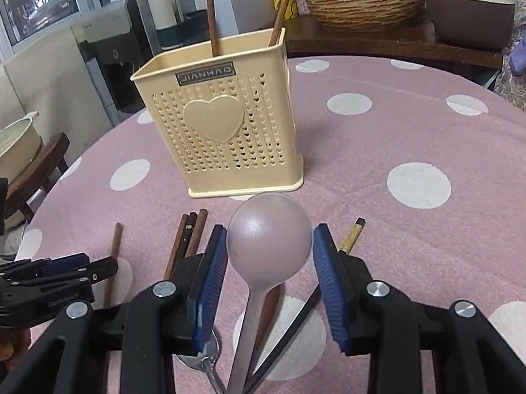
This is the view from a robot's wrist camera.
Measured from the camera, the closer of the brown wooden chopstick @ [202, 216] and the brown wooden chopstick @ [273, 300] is the brown wooden chopstick @ [273, 300].
